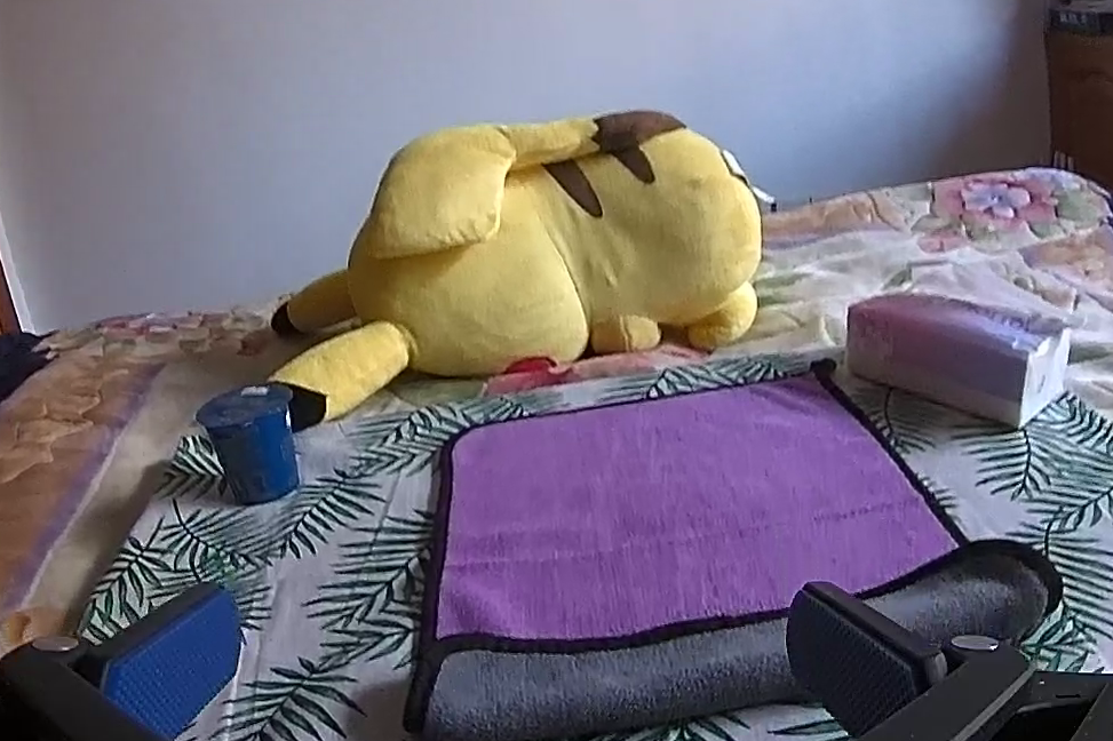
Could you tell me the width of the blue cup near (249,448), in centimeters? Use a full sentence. From the image, the width of the blue cup near (249,448) is estimated at 5.6 centimeters.
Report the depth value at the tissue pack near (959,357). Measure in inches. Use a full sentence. Relative to the camera, the tissue pack near (959,357) sits at a depth of 20.5 inches.
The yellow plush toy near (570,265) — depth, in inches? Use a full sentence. The yellow plush toy near (570,265) appears at a camera distance of 29.1 inches.
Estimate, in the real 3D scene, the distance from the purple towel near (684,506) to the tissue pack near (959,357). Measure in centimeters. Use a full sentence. The purple towel near (684,506) and the tissue pack near (959,357) sit about 22.5 centimeters from each other.
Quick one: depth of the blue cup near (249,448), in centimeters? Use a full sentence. The estimated depth of the blue cup near (249,448) from the camera is 53.7 centimeters.
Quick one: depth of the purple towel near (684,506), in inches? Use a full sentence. The purple towel near (684,506) is at a depth of 18.7 inches.
